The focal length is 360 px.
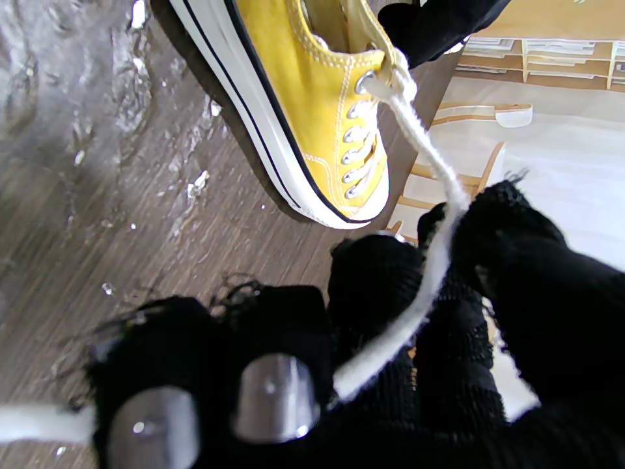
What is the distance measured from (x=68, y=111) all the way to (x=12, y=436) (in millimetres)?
120

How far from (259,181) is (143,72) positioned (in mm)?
105

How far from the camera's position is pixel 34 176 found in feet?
0.400

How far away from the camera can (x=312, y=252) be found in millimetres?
351

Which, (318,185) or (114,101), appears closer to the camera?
(114,101)

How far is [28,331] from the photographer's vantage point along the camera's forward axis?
133 mm

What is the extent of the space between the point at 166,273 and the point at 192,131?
0.240 feet

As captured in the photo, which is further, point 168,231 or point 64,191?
point 168,231

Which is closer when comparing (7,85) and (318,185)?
(7,85)

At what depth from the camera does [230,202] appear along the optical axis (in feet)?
0.720

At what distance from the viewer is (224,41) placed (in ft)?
0.518

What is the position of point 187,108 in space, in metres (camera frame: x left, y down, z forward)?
(0.059, -0.059, 0.172)

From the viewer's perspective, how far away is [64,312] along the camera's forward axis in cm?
14.3

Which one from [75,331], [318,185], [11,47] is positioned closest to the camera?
[11,47]

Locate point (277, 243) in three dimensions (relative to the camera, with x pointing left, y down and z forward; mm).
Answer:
(28, 8, 286)

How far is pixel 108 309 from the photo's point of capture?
0.161 m

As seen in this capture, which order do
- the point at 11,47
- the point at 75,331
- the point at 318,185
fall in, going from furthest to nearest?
the point at 318,185 → the point at 75,331 → the point at 11,47

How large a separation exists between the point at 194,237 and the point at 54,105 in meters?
0.092

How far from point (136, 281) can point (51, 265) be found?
0.135 feet

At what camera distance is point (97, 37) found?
128 millimetres

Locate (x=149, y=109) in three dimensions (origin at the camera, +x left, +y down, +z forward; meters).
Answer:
(0.068, -0.052, 0.154)

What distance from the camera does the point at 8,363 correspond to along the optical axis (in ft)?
0.425

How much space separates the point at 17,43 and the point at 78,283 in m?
0.084
